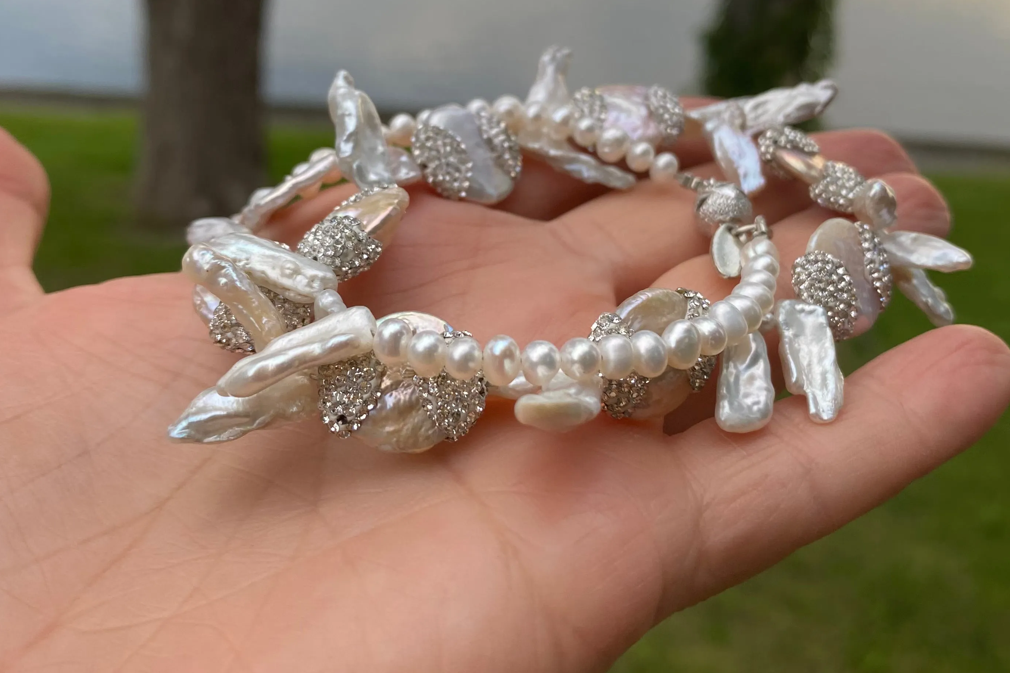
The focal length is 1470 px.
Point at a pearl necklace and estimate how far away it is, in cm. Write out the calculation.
Pixel: (547, 376)
Endpoints: (196, 304), (958, 249)
Size in pixels = sqrt((958 - 196)^2 + (304 - 249)^2) = 764 px
Real size ≈ 12.3 cm
Distance = focal length * real size / size in pixels = 1470 * 12.3 / 764 = 23.7 cm
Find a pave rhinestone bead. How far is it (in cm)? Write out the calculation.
Pixel: (240, 334)
Endpoints: (210, 335), (309, 306)
Size in pixels = sqrt((309 - 210)^2 + (335 - 306)^2) = 103 px
Real size ≈ 1.6 cm
Distance = focal length * real size / size in pixels = 1470 * 1.6 / 103 = 22.8 cm
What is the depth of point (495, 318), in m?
0.254
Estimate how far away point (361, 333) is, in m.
0.220
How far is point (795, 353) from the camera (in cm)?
23.7
